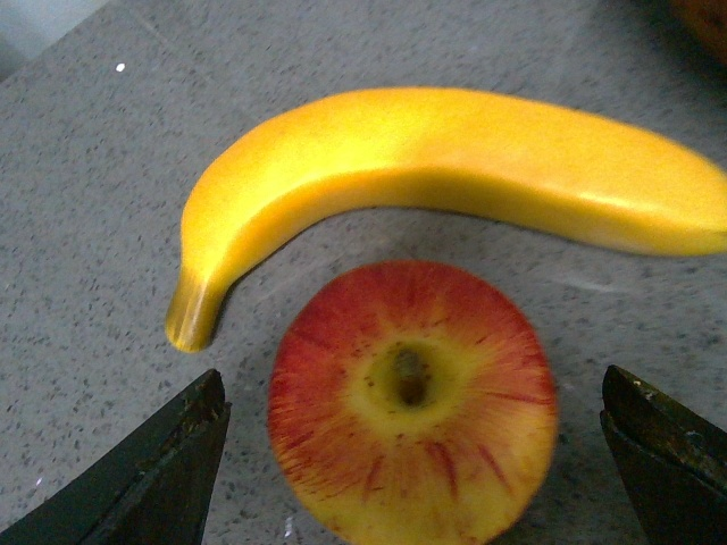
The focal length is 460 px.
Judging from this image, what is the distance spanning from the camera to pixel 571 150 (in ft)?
0.46

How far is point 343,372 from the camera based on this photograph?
0.324ft

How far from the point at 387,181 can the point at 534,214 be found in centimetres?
5.0

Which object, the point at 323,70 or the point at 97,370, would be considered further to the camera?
the point at 323,70

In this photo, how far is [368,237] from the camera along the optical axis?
0.18m

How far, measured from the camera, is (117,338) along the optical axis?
0.18 m

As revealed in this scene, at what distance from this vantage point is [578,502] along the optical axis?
5.22 inches

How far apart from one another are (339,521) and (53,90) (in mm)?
267

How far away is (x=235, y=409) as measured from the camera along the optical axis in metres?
0.16

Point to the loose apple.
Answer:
[411,397]

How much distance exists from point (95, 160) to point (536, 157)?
199 millimetres

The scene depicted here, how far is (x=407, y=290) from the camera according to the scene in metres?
0.10

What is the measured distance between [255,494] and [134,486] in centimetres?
9.3

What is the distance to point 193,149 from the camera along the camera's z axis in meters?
0.21

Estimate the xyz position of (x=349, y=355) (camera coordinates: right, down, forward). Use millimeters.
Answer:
(-3, 17, 100)

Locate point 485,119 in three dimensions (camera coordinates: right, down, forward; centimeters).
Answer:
(4.0, -5.2, 14.6)

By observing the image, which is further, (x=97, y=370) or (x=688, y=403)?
(x=97, y=370)
